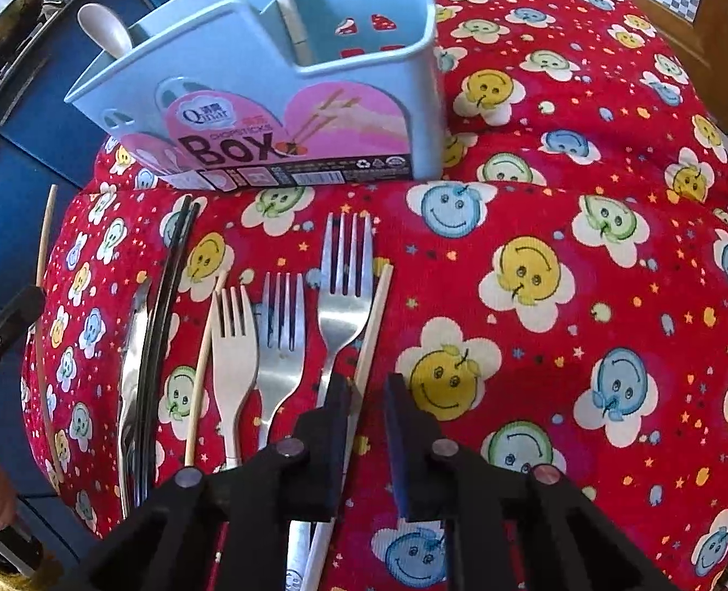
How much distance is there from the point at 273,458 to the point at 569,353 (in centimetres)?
10.9

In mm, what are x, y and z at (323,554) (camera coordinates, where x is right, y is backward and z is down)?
(-17, -110, 109)

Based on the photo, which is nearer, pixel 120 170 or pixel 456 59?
pixel 456 59

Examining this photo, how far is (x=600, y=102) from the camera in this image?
133 millimetres

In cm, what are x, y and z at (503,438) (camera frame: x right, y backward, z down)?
(5.1, -10.8, 5.3)

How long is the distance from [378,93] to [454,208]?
5.9cm

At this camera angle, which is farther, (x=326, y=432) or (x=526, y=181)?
(x=526, y=181)

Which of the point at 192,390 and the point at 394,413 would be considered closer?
the point at 394,413

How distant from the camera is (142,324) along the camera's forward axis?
174 mm

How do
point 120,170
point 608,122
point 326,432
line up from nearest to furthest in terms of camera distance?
point 326,432 → point 608,122 → point 120,170

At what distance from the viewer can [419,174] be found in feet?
0.503

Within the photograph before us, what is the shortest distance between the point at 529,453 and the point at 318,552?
0.094 metres

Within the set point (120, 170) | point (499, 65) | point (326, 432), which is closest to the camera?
point (326, 432)

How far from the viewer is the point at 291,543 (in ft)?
0.378

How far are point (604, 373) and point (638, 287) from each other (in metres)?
0.041

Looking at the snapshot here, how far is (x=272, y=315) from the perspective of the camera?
5.91 inches

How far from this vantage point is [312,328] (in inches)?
5.62

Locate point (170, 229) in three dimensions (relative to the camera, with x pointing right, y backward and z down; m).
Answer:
(-0.124, -0.188, -0.043)

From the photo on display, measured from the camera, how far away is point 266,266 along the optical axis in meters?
0.158

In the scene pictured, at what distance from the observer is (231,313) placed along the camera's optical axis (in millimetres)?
155

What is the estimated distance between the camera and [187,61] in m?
0.088

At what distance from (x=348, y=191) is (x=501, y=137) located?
0.306ft

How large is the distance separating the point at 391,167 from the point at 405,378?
0.308ft
